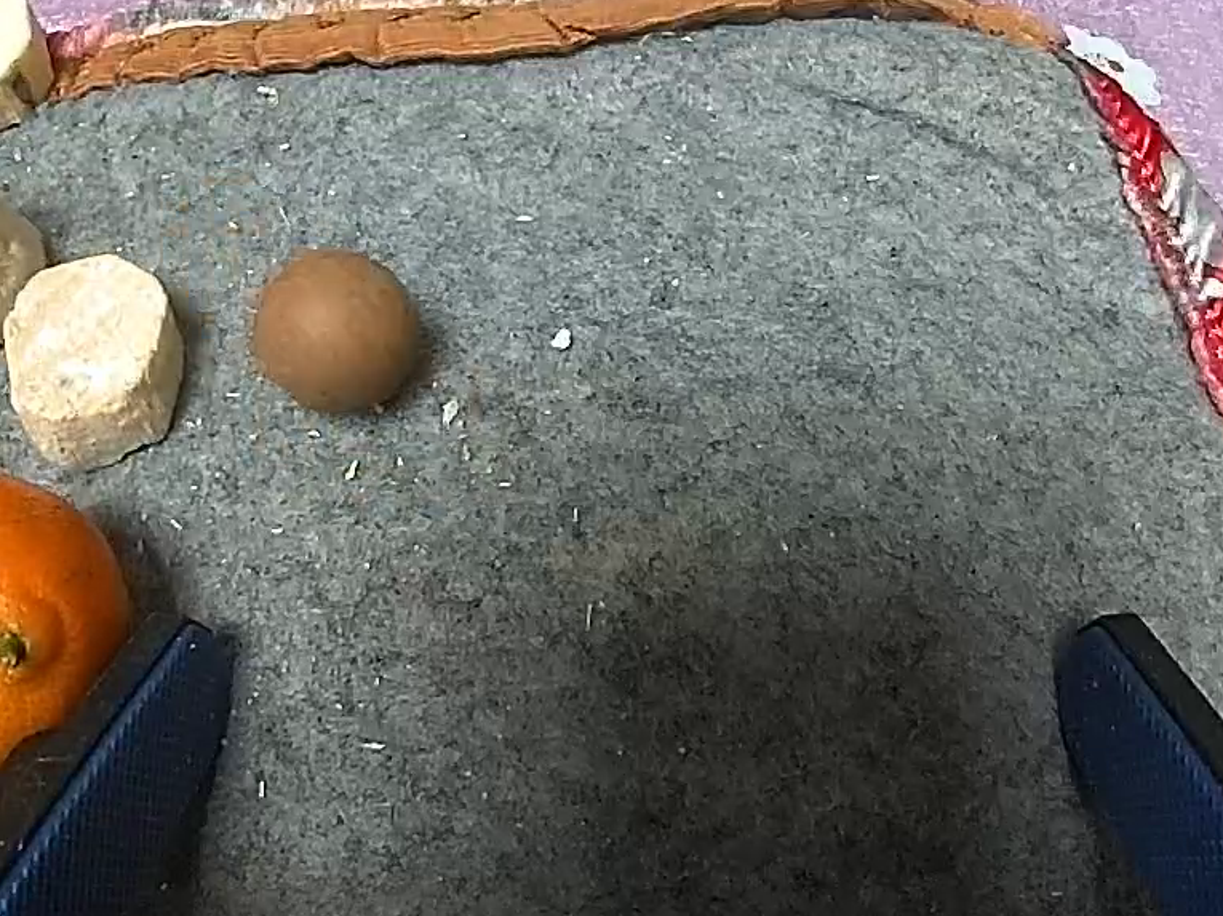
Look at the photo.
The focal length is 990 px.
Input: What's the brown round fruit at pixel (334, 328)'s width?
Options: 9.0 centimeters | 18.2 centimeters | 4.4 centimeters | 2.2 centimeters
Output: 2.2 centimeters
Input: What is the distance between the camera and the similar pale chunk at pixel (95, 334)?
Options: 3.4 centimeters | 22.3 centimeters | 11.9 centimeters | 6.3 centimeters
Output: 11.9 centimeters
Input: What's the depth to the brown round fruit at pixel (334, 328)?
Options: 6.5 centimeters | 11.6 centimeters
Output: 11.6 centimeters
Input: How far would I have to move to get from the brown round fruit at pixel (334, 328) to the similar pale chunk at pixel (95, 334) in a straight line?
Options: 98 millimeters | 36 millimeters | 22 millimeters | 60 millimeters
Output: 36 millimeters
